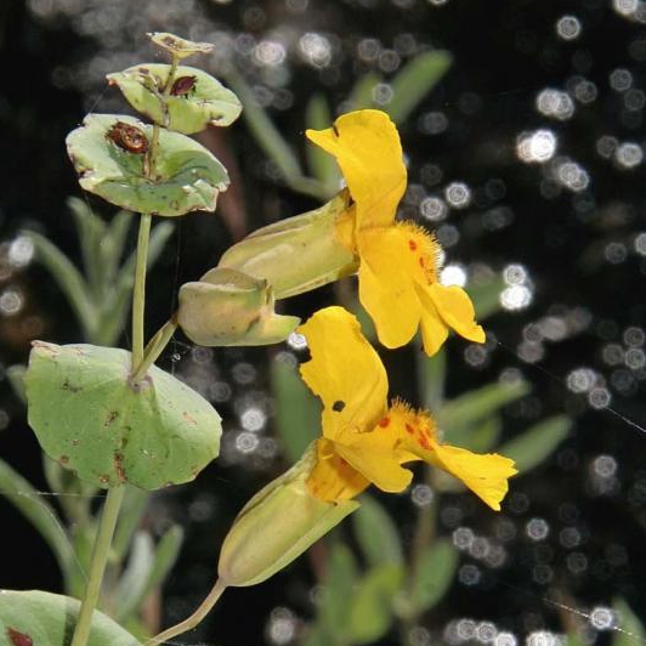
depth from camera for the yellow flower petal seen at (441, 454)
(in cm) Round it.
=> Maybe 21 centimeters.
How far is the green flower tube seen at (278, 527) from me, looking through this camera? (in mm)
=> Around 220 millimeters.
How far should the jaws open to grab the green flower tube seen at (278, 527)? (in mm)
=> I'd say 8 millimeters.
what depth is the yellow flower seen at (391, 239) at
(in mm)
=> Its depth is about 221 millimeters.
